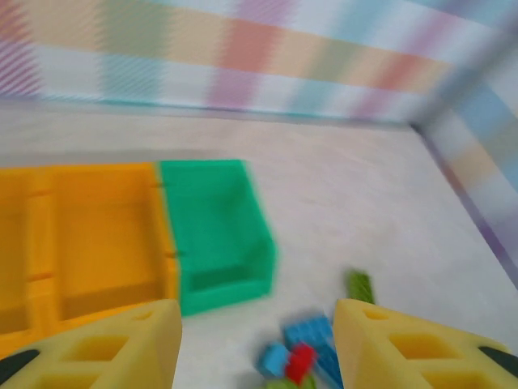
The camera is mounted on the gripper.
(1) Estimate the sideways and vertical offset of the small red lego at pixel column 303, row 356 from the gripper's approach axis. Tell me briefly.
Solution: Move 2.2in to the right and 10.2in down.
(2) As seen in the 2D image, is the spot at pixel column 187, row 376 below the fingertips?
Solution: Yes.
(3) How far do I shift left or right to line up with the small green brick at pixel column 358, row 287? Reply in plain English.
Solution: 6.1in to the right to line up with the small green brick at pixel column 358, row 287.
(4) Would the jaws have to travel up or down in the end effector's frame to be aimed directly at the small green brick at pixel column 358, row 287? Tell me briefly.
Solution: The gripper should go down.
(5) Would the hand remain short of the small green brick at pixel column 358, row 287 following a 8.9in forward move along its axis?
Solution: Yes
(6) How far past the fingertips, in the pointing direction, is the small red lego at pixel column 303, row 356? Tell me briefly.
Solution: 7.1in along the approach axis.
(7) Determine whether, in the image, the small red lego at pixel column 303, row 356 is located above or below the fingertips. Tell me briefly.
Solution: The small red lego at pixel column 303, row 356 appears below the fingertips in the image.
